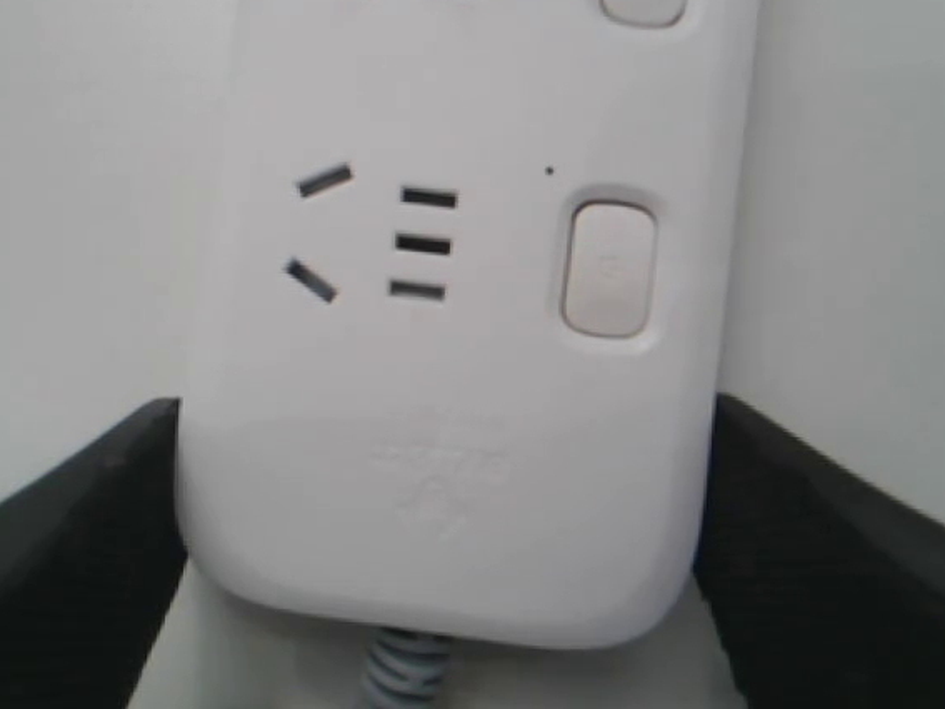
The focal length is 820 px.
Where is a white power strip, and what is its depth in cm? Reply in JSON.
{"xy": [445, 421], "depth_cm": 10.9}
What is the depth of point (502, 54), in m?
0.11
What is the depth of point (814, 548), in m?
0.09
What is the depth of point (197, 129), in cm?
14.5
